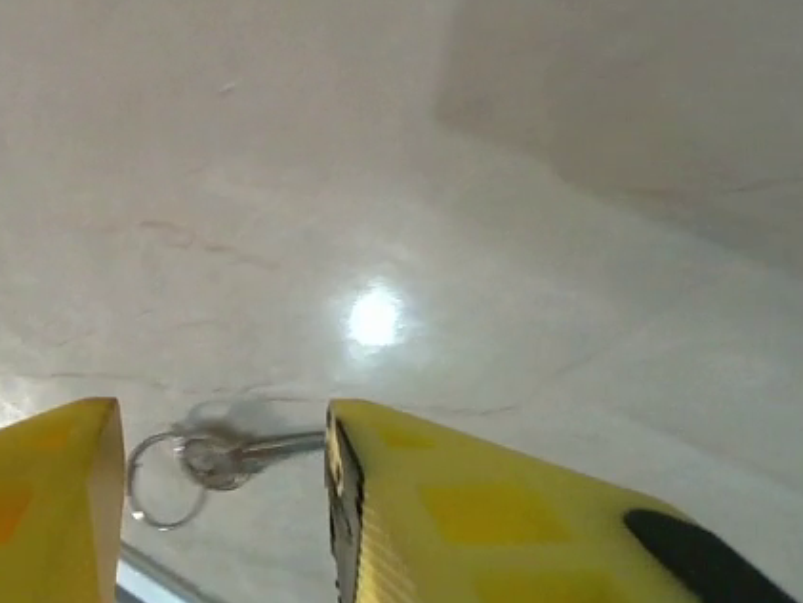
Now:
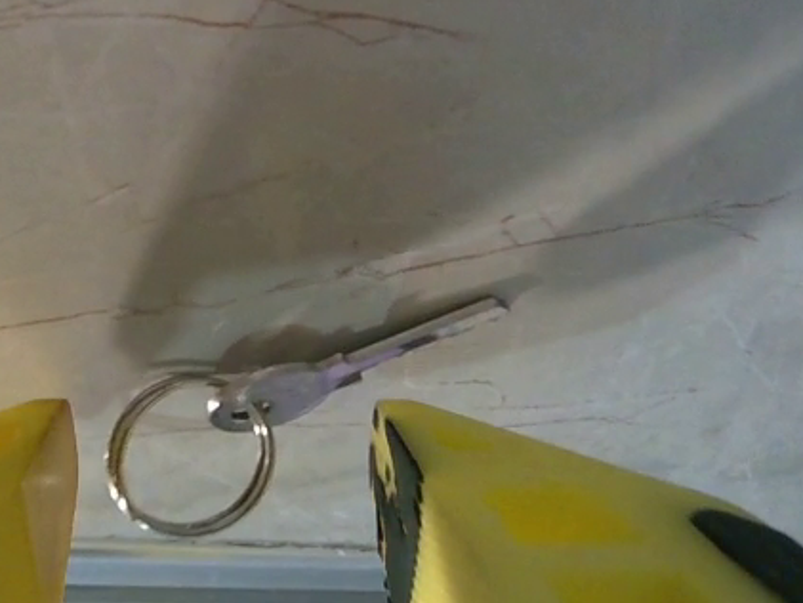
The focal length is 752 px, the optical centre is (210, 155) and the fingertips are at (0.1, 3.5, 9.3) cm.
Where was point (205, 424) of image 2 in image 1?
[180, 470]
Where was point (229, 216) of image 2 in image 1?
[187, 340]
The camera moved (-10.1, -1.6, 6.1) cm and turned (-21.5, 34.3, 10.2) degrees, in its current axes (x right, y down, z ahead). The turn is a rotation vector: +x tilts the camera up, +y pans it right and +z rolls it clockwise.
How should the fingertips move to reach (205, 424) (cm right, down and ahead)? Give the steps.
In image 1: (180, 470)
Lens distortion: small
With the camera's turn undone = (180, 470) rotated by (21.5, -34.3, -10.2) degrees = (-278, 241)
Parallax in x = -278 - 205 = -483 px
Pixels from centre = -278 - 210 = -488 px
Depth = (focal length * move right - pixels from centre * move ahead) / parallax = (752 * (-10.1) - (-488) * 6.1) / (-483) = (-7595.2 - (-2976.8)) / (-483) = -4618.4 / (-483) = 9.6 cm
Right of the camera = (x - centre x) * depth / focal length = (205 - 210) * 9.6 / 752 = -0.1 cm
Down from the camera = (y - centre y) * depth / focal length = (424 - 155) * 9.6 / 752 = 3.4 cm
Offset = (right, down, depth) - fingertips = (-0.1, 3.4, 9.6) - (0.1, 3.5, 9.3) = (-0.2, -0.1, 0.3) cm
If I closed now, would that point be between the fingertips? yes
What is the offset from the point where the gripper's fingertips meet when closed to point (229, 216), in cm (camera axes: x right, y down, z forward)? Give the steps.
In image 1: (187, 340)
Lens distortion: small
With the camera's turn undone = (187, 340) rotated by (21.5, -34.3, -10.2) degrees = (-317, 103)
Parallax in x = -317 - 229 = -546 px
Pixels from centre = -317 - 210 = -527 px
Depth = (focal length * move right - pixels from centre * move ahead) / parallax = (752 * (-10.1) - (-527) * 6.1) / (-546) = (-7595.2 - (-3214.7)) / (-546) = -4380.5 / (-546) = 8.0 cm
Right of the camera = (x - centre x) * depth / focal length = (229 - 210) * 8.0 / 752 = 0.2 cm
Down from the camera = (y - centre y) * depth / focal length = (216 - 155) * 8.0 / 752 = 0.6 cm
Offset = (right, down, depth) - fingertips = (0.2, 0.6, 8.0) - (0.1, 3.5, 9.3) = (0.1, -2.9, -1.3) cm
If I closed now, would that point be between the fingertips? no
